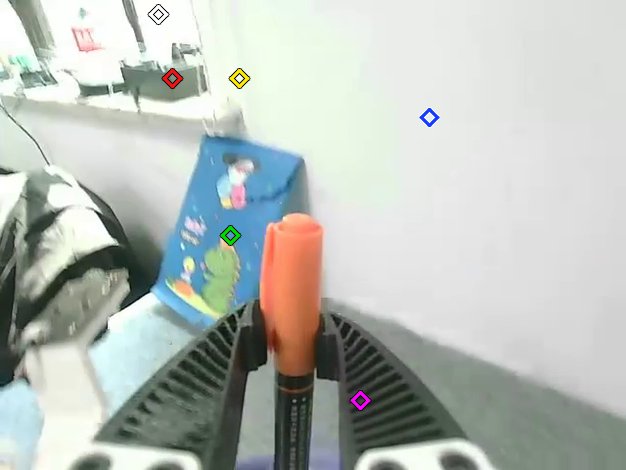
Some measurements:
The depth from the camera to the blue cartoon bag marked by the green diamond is 620 millimetres.
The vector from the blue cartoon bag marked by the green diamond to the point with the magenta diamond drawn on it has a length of 548 millimetres.
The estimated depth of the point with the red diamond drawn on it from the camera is 674 millimetres.
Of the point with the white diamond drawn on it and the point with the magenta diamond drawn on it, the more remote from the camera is the point with the white diamond drawn on it.
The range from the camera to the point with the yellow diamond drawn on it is 588 millimetres.
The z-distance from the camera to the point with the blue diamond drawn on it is 455 millimetres.
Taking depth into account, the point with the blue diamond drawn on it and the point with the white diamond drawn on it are 616 millimetres apart.
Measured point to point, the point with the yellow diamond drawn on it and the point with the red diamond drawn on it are 149 millimetres apart.
